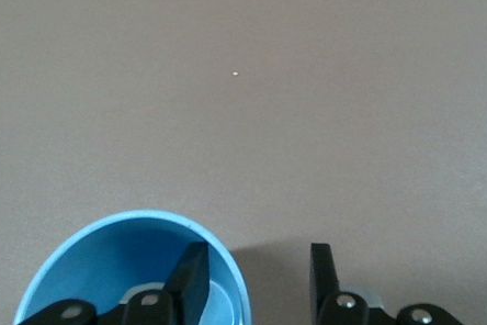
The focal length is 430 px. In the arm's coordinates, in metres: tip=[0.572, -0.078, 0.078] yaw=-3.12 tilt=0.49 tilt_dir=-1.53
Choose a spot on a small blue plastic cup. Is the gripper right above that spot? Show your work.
Small blue plastic cup: pixel (122, 251)
Going straight down, the gripper lands at: (269, 290)
Error right in the picture ~ -0.051 m
Error up in the picture ~ 0.011 m
Picture right, in the arm's axes = (cos(yaw), sin(yaw)) = (cos(-3.12), sin(-3.12)) = (-1.000, -0.022)
Picture up, in the arm's axes = (-sin(yaw), cos(yaw)) = (0.022, -1.000)
Move = error right * picture right + error up * picture up = -0.051 * (-1.000, -0.022) + 0.011 * (0.022, -1.000) = (0.051, -0.010) m
Goal = tip + move = (0.572, -0.078) + (0.051, -0.010) = (0.623, -0.088) m
Distance to move = sqrt(0.051**2 + (-0.010)**2) = 0.052 m
Lined up (within 0.02 m)? 0.052 >= 0.02, so no
